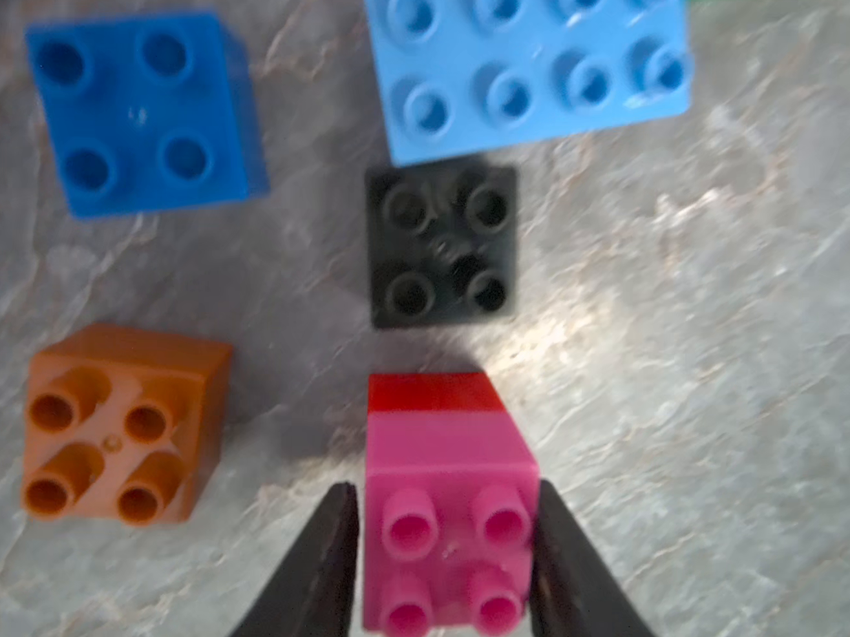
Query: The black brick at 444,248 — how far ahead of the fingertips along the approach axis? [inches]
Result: 0.8in
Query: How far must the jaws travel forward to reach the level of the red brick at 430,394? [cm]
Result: 1.7cm
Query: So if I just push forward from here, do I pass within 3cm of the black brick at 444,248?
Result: no
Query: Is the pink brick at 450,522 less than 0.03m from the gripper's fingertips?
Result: yes
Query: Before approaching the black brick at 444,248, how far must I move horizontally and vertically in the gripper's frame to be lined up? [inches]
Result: 0.1in right and 1.9in up
